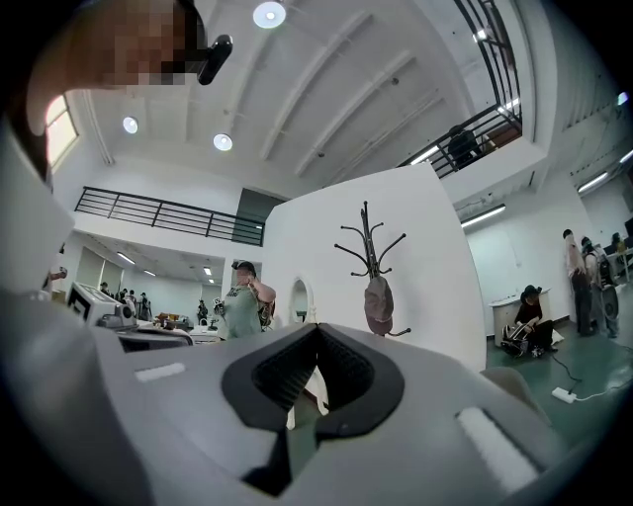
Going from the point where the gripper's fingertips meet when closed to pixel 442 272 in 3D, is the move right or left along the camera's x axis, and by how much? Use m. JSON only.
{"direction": "right", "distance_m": 0.684}

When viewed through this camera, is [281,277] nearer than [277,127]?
Yes

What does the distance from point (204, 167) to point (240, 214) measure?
229.1 cm

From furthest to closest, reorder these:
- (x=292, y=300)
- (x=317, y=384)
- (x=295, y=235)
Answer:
(x=295, y=235)
(x=292, y=300)
(x=317, y=384)

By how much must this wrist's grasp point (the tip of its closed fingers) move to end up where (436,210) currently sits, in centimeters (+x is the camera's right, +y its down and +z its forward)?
(72.1, -29.7, 64.5)

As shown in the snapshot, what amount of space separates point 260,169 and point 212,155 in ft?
6.258

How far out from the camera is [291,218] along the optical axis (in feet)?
8.899

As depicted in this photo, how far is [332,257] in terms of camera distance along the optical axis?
1.513m

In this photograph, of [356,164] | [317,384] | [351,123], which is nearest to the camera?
[317,384]

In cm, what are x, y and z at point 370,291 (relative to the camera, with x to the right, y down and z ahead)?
(22.8, 17.6, 62.7)

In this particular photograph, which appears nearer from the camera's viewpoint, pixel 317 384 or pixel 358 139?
pixel 317 384

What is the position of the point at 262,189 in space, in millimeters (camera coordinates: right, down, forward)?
(-2055, -2274, 5061)

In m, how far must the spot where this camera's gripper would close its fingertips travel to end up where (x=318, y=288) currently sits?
1.559

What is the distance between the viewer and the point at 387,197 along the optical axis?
3.530 feet

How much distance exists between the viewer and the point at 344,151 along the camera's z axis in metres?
4.746

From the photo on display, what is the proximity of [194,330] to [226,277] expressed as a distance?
159.7 centimetres

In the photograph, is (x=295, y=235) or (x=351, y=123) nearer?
(x=295, y=235)

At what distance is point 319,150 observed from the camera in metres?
4.716

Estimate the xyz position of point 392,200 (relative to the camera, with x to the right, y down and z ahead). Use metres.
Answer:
(0.557, -0.388, 1.035)

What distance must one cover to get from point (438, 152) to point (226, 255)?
5.315m

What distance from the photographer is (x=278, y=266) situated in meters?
2.798

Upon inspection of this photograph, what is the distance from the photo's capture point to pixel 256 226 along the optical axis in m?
4.478

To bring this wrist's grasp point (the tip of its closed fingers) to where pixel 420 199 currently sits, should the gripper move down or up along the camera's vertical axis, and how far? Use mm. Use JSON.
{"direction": "up", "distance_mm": 397}

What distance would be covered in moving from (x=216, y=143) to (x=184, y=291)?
19.047ft

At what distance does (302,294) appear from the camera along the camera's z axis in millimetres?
1955

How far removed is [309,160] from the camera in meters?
5.134

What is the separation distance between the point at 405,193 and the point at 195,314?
7680 mm
